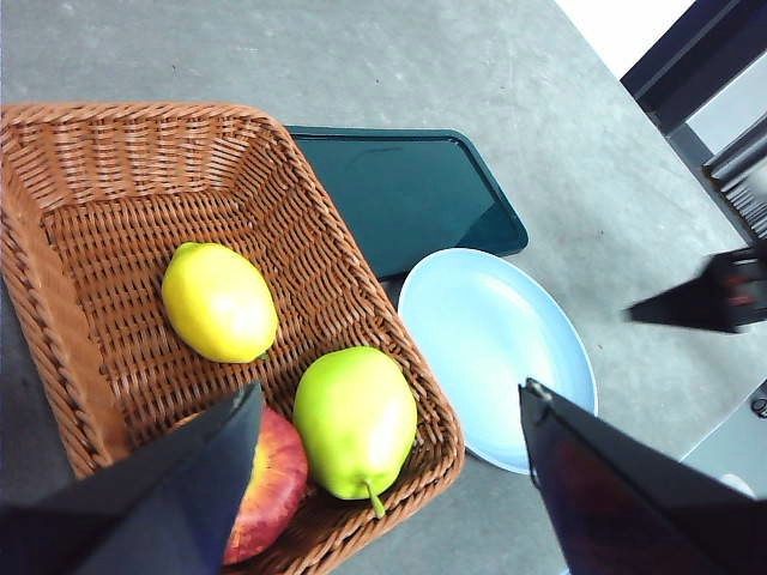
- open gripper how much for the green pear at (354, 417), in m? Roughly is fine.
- My estimate is 0.07 m.
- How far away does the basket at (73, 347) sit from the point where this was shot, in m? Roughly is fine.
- Its depth is about 0.26 m.
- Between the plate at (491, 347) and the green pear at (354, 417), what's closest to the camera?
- It's the green pear.
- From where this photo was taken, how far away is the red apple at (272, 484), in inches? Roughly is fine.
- Close to 10 in.
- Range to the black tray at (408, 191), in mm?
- Around 527 mm.
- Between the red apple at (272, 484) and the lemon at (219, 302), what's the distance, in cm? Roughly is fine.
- roughly 10 cm
